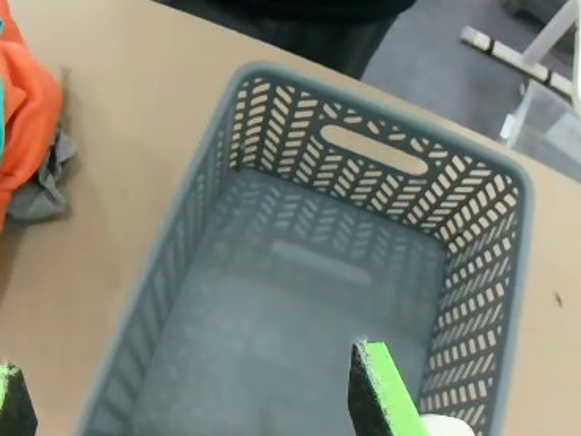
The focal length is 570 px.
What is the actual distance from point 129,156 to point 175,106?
0.209ft

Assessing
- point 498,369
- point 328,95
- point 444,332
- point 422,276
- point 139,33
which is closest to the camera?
point 498,369

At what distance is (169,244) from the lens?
0.330 meters

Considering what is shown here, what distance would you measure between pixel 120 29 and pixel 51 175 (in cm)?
18.1

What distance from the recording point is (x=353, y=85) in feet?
1.766

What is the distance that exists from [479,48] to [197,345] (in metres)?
1.718

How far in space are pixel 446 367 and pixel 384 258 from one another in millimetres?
109

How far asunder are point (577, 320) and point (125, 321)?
0.399 meters

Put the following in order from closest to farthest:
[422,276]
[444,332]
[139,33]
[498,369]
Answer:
[498,369], [444,332], [422,276], [139,33]

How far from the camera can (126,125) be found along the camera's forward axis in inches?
18.78

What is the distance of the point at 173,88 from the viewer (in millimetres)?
501

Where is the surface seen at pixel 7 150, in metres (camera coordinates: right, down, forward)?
(-0.192, -0.046, 0.355)

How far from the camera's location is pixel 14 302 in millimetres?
396

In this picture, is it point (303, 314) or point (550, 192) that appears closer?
point (303, 314)

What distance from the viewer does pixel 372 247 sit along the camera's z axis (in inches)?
18.41

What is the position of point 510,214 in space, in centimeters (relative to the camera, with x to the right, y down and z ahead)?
(15.5, -0.3, 38.4)

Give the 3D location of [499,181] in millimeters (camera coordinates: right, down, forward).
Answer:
(151, -26, 396)

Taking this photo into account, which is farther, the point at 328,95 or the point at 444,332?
the point at 444,332

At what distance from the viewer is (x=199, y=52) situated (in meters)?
0.524

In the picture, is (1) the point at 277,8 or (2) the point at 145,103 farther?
(1) the point at 277,8

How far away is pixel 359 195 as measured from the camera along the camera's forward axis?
0.466 metres

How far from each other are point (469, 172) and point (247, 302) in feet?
0.625

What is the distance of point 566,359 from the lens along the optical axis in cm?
45.8
